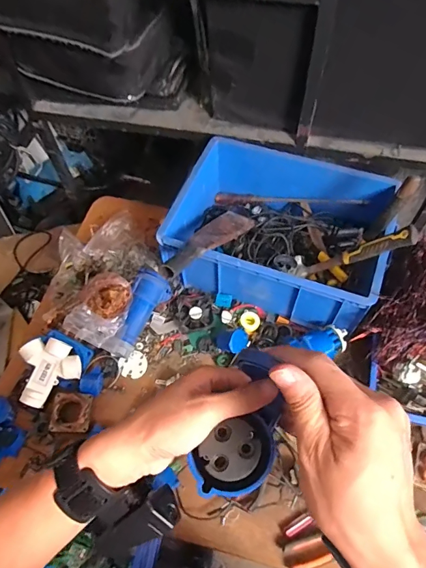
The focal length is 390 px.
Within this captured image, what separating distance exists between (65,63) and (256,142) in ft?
1.581

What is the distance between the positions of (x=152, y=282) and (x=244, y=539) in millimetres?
581

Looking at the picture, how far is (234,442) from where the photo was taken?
0.285 meters

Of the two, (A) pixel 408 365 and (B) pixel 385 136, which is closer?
(A) pixel 408 365

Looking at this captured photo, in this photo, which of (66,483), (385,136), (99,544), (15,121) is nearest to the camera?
(66,483)

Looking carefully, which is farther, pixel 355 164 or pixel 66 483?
pixel 355 164

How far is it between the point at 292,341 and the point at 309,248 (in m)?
0.288

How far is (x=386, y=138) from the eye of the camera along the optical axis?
1002 millimetres

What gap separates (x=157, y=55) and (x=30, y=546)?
1.062 meters

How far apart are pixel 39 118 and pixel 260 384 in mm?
1177

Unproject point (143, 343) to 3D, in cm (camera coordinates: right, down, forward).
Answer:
(-16.6, 15.0, 93.9)

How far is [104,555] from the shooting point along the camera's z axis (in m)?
1.153

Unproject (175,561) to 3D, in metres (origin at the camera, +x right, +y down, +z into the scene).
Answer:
(-0.132, 0.985, 1.283)

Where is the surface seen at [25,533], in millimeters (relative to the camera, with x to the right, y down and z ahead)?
(-137, 183, 269)

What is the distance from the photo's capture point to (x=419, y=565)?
0.196 meters

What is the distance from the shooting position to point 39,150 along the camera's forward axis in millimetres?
1616

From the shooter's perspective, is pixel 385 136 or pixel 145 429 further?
pixel 385 136

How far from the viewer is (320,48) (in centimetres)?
85.4

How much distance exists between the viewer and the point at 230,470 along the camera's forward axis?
27.6cm

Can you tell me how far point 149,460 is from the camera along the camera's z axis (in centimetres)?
27.3

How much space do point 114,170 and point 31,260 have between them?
2.534 feet

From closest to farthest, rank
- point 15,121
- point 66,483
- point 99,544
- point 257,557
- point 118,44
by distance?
point 66,483
point 257,557
point 118,44
point 99,544
point 15,121

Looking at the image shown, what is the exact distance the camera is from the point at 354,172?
1.002 m
